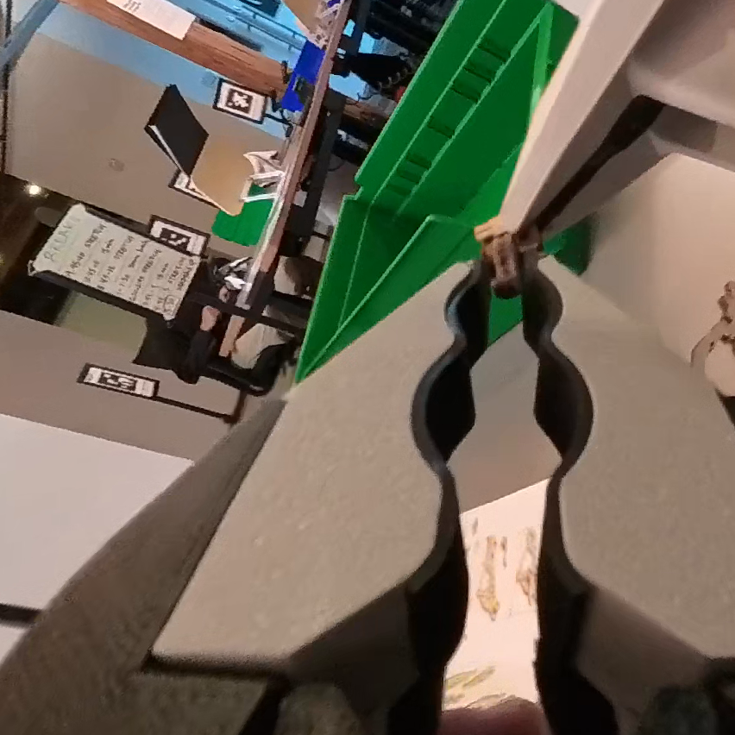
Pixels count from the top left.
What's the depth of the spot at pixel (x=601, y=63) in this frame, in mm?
122 mm
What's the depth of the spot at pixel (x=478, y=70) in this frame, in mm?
507 mm
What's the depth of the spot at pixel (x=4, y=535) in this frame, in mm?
4645 mm
